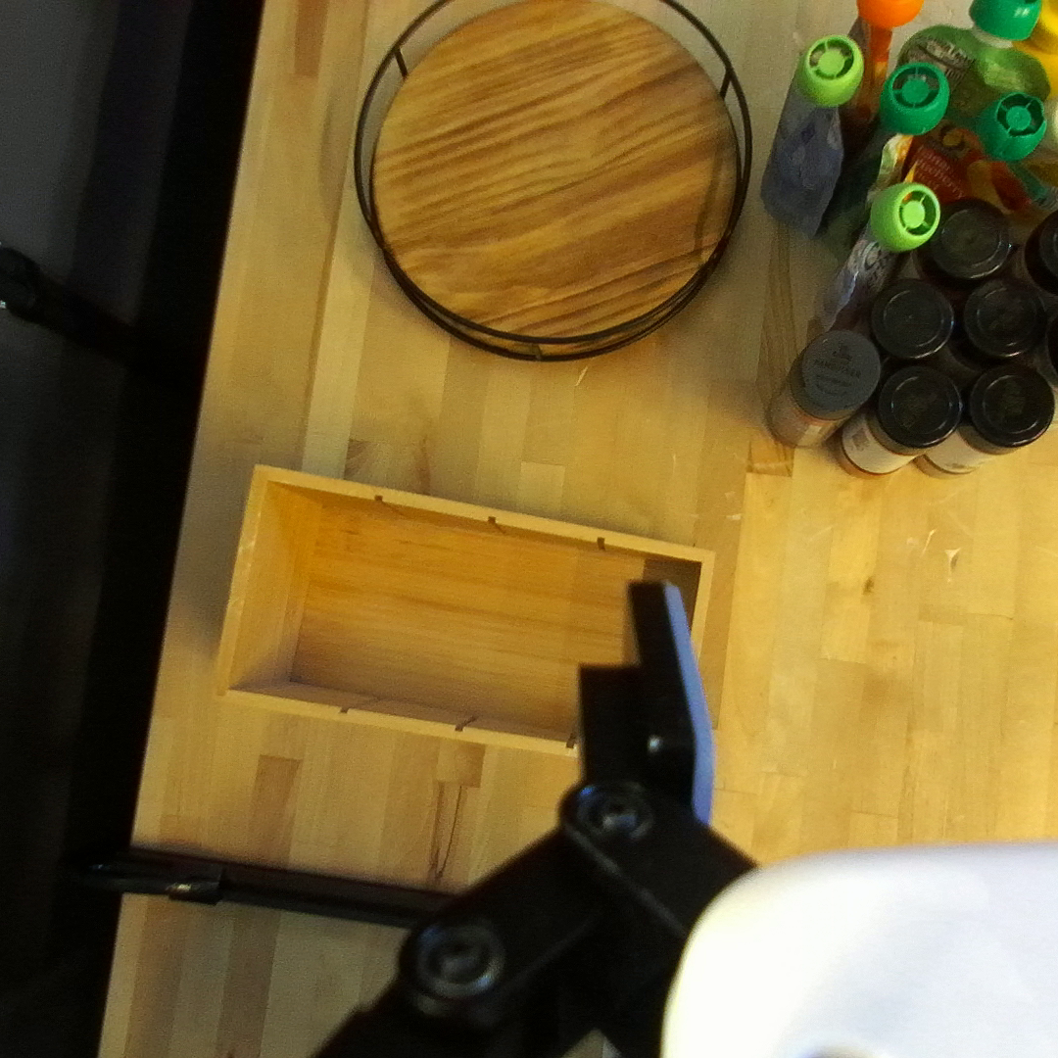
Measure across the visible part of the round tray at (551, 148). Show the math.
True span ~ 24.9 cm
Opposite edges: (355, 180), (747, 180)
Apparent span = 747 - 355 = 392 px
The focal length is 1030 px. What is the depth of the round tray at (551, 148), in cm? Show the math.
Distance = focal length * true span / apparent span = 1030 * 24.9 / 392 = 65.4 cm
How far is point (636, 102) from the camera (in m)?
0.64
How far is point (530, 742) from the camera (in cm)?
56.0
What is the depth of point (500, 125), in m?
0.65
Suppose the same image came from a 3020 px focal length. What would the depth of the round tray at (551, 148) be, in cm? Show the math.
Distance = focal length * true span / apparent span = 3020 * 24.9 / 392 = 191.8 cm
